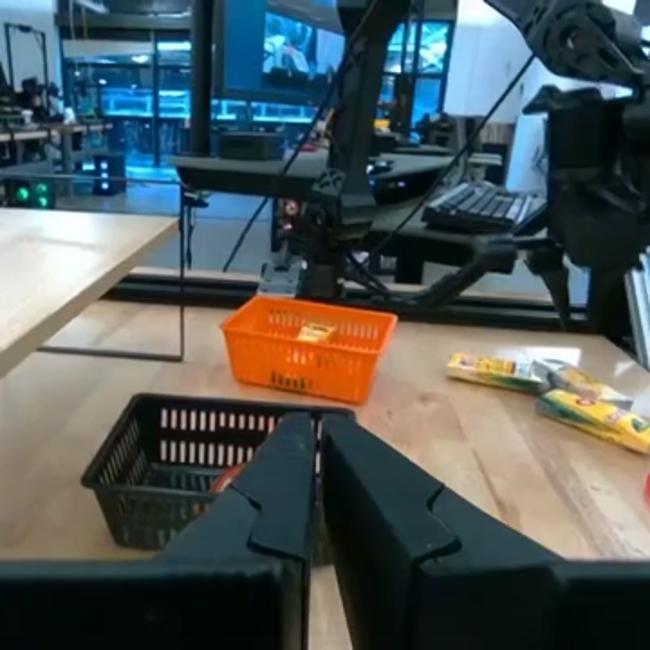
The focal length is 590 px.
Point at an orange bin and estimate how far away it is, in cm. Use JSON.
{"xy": [327, 369], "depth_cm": 53.6}
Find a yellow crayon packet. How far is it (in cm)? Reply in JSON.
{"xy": [627, 430], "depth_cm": 47.7}
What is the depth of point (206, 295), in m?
0.798
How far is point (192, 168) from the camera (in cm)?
121.0
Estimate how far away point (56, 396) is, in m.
0.532
